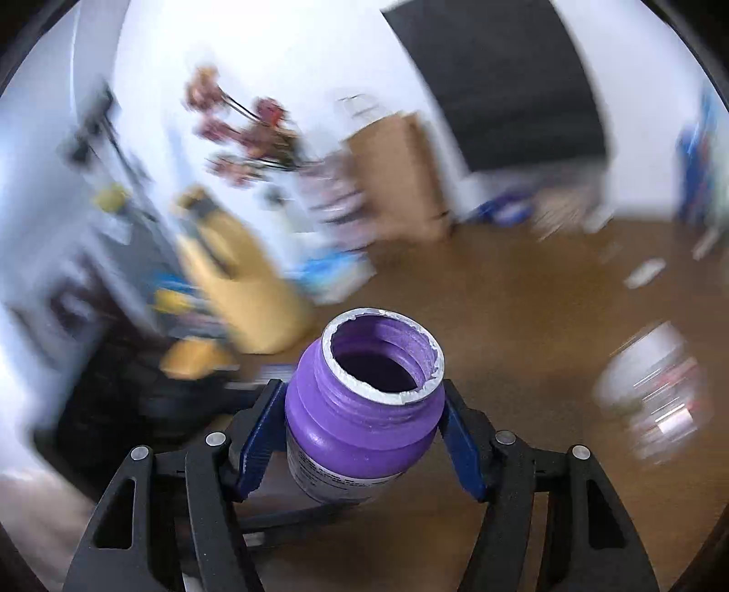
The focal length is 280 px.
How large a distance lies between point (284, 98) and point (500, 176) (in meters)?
0.56

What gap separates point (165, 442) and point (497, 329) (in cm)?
32.9

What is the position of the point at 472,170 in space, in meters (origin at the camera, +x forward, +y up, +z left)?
(0.377, 0.218, -0.176)

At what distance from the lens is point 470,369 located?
26.9 centimetres

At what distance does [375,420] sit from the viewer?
80mm

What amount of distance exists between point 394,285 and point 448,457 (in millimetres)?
310

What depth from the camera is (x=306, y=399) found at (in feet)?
0.29

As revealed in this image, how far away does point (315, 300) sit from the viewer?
555 millimetres

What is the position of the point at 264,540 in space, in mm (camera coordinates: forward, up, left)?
(88, -104, 43)

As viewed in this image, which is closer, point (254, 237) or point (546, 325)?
point (546, 325)

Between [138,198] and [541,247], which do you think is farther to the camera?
[138,198]

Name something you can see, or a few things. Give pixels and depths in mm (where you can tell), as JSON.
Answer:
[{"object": "purple open-mouthed bottle", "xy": [365, 410], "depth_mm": 78}, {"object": "clear patterned cup", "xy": [656, 401]}, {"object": "table", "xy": [524, 319], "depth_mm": 280}, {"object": "yellow flask", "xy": [237, 273], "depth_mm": 405}]

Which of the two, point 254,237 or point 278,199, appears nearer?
point 254,237

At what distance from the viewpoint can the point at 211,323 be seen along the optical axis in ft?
6.20

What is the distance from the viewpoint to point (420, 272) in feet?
1.51

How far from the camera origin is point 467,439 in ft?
0.24

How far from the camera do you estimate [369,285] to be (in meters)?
0.51

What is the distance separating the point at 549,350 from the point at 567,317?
0.05 metres
